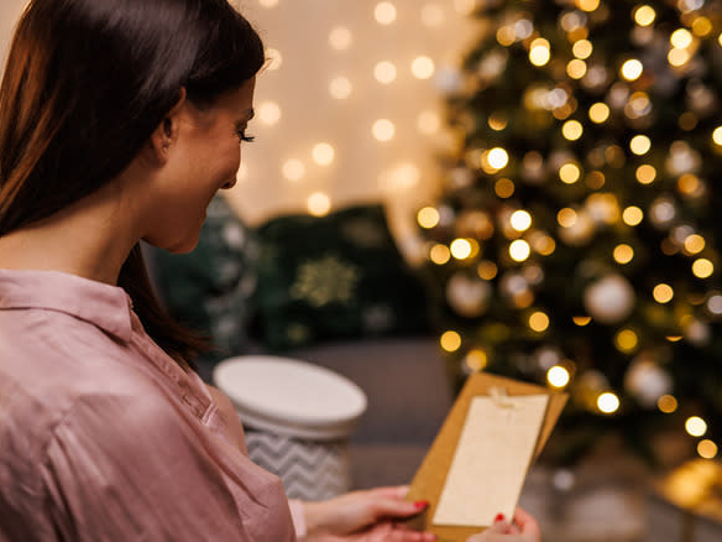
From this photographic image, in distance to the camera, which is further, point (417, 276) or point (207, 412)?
point (417, 276)

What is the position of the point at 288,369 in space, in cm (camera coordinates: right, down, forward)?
(-13, 17, 117)

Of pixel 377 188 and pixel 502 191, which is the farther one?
pixel 377 188

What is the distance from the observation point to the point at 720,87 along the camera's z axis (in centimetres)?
189

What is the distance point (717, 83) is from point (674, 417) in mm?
971

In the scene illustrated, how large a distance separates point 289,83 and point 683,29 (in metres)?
1.27

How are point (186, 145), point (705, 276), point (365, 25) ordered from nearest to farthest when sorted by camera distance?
1. point (186, 145)
2. point (705, 276)
3. point (365, 25)

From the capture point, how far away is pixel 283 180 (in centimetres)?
241

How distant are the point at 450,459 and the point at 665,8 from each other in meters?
1.61

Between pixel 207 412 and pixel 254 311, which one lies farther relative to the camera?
pixel 254 311

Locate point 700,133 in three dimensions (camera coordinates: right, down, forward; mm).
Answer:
(1003, -407, 1923)

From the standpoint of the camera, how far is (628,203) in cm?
183

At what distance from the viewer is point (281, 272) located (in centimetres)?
206

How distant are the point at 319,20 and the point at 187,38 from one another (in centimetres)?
192

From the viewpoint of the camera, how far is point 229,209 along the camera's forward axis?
6.67ft

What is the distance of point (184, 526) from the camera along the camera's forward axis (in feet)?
1.68

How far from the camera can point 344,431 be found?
3.38 feet

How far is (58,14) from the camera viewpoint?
534 mm

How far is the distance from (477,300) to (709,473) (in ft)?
2.99

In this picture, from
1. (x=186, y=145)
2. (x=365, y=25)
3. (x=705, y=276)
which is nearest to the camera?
(x=186, y=145)

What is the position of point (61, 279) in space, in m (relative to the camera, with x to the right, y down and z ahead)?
(-0.24, 0.01, 0.54)

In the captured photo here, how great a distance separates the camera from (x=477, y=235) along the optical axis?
2112 millimetres

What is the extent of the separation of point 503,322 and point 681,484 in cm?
73
